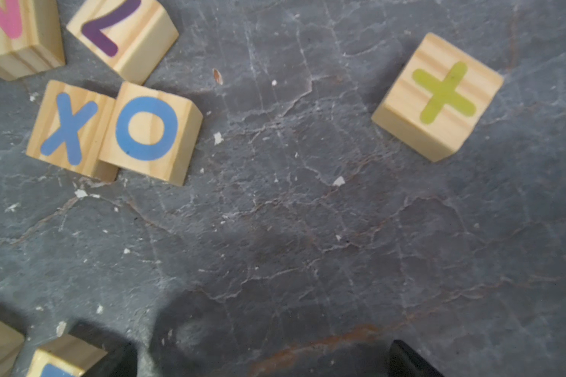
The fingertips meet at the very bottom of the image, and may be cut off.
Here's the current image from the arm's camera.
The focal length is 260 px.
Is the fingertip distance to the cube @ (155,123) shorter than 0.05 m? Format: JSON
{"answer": false}
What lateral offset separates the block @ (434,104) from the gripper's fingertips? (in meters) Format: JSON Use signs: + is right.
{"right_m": 0.059}
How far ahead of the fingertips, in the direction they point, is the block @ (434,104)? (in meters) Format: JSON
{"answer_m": 0.034}
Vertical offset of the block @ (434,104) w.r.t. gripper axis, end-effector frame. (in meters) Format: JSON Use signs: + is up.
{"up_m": 0.081}
